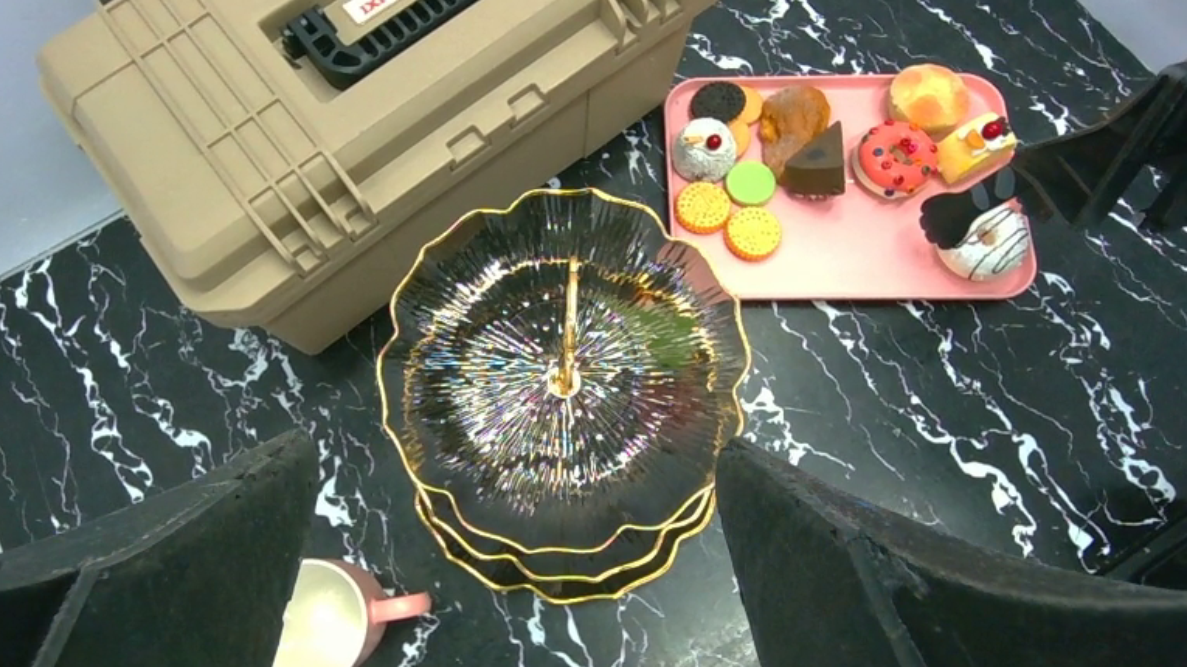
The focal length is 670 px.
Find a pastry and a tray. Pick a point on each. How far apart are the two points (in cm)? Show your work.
Pastry: pixel (896, 155), depth ≈ 58.0 cm
Tray: pixel (854, 255), depth ≈ 58.2 cm
Difference across the image ≈ 9.4 cm
Depth difference = 58.2 − 58.0 = 0.2 cm
Distance = √(difference across the image² + depth difference²) = √(9.4² + 0.2²) = 9.4 cm
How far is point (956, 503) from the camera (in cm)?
52.8
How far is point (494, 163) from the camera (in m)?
0.503
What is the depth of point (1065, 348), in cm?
55.5
